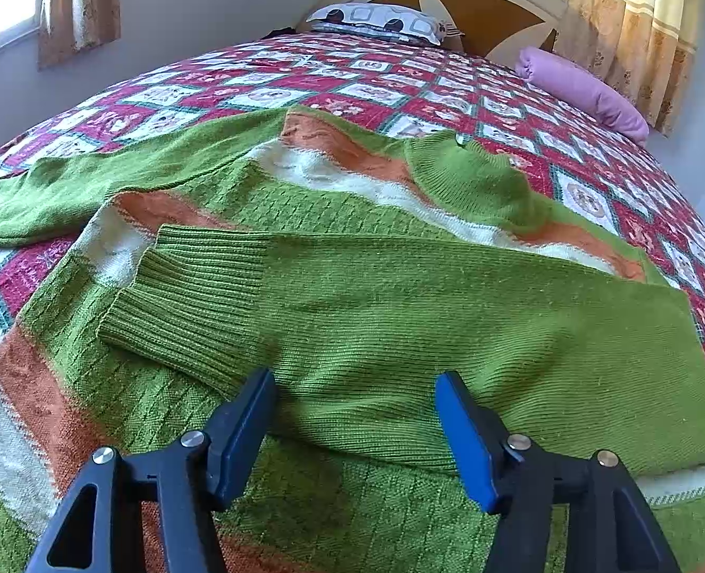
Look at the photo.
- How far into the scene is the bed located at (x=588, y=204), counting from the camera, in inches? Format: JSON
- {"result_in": 10.5}
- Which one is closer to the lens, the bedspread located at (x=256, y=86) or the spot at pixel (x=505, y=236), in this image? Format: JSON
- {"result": "spot at pixel (x=505, y=236)"}
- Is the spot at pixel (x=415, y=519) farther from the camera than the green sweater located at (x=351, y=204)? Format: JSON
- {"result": false}
